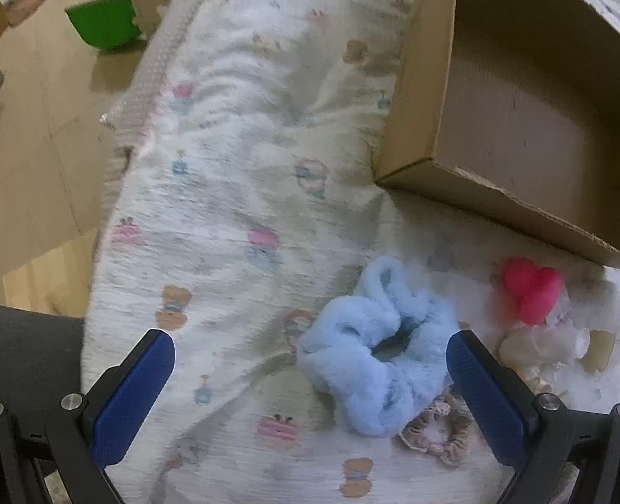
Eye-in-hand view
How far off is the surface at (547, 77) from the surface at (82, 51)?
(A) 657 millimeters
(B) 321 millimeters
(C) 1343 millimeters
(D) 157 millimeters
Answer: (C) 1343 millimeters
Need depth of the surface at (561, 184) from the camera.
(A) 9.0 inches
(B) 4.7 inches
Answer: (A) 9.0 inches
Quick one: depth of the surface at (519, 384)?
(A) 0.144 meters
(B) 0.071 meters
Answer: (B) 0.071 meters
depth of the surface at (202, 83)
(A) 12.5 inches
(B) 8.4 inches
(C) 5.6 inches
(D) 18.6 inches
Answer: (B) 8.4 inches
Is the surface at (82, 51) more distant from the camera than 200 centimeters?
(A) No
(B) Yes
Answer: (A) No
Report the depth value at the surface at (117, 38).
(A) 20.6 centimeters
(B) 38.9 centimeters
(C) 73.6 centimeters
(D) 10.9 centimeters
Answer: (C) 73.6 centimeters
